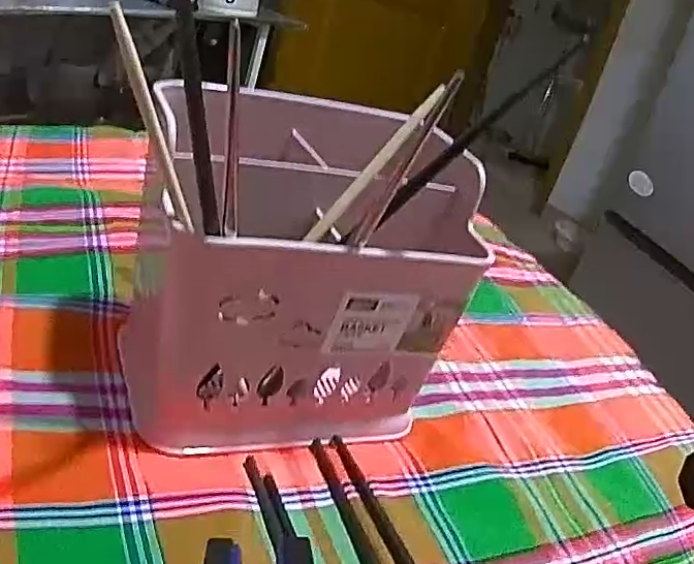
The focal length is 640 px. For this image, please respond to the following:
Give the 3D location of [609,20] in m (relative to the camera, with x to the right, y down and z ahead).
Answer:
(1.343, -1.362, 2.839)

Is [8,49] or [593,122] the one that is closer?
[8,49]

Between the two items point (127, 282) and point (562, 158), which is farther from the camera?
point (562, 158)

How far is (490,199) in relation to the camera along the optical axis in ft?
10.42

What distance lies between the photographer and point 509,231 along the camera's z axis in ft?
9.43

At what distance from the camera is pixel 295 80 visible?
5.684 ft

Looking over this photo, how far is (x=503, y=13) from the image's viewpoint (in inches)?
135.85

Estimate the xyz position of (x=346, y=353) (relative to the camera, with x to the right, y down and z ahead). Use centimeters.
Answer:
(0.0, 3.2, 28.4)

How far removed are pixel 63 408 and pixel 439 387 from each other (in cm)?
21.6

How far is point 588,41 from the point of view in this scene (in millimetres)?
3785

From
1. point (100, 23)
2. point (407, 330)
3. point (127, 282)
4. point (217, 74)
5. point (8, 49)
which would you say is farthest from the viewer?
point (217, 74)

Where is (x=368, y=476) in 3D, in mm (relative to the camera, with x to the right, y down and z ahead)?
(11, 93, 296)

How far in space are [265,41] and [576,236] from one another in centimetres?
193.8

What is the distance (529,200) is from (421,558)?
3352 mm

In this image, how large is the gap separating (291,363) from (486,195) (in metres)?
3.09

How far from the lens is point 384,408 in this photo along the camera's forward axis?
32.0cm

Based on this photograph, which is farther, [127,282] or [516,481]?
[127,282]

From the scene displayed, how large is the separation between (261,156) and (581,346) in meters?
0.30

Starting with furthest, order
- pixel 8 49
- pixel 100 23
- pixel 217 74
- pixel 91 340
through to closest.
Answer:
pixel 217 74 > pixel 100 23 > pixel 8 49 > pixel 91 340

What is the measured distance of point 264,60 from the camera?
1634 millimetres

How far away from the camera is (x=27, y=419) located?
253 millimetres

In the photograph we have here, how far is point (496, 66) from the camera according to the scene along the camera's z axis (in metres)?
3.71

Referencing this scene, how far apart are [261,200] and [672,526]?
0.996 ft
